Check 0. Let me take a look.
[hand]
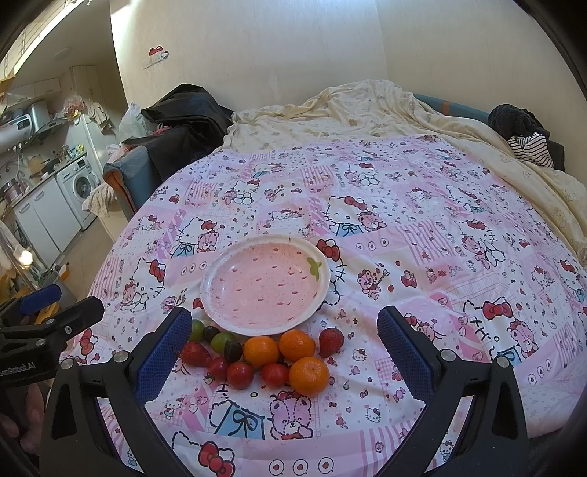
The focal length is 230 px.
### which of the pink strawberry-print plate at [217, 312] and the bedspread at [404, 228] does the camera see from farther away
The bedspread

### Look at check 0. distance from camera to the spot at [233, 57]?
114.4 cm

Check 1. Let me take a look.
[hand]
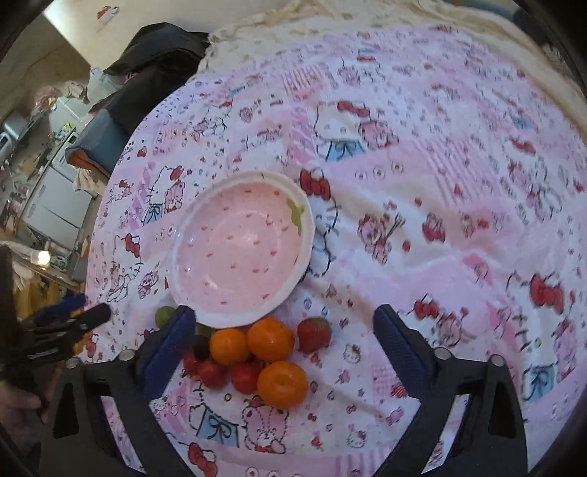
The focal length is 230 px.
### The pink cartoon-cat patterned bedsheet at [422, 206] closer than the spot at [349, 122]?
Yes

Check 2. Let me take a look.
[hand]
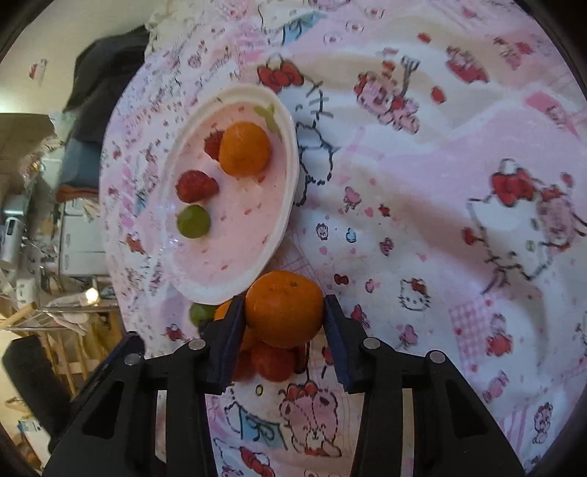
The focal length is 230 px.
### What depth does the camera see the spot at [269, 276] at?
12.4 cm

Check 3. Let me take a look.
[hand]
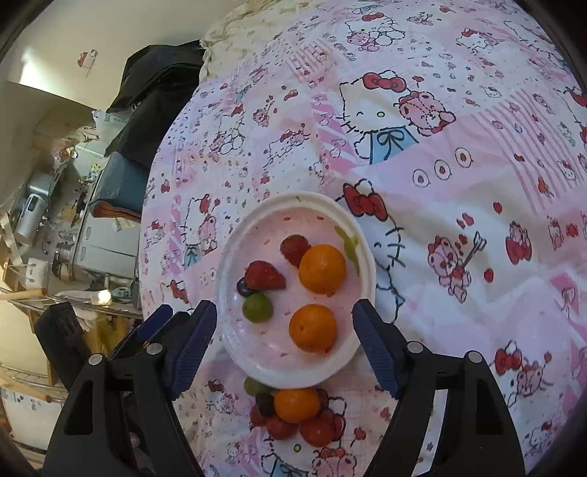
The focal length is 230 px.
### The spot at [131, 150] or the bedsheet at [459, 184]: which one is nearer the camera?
The bedsheet at [459, 184]

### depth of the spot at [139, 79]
71.1 cm

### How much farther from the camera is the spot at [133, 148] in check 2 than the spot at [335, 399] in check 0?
15.2 cm

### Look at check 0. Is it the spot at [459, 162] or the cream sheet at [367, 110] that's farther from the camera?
The cream sheet at [367, 110]

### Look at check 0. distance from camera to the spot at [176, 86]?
119.5 cm

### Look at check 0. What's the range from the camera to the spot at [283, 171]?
65.0 cm

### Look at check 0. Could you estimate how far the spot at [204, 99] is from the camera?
110.3 cm

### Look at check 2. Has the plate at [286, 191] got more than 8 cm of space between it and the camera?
Yes

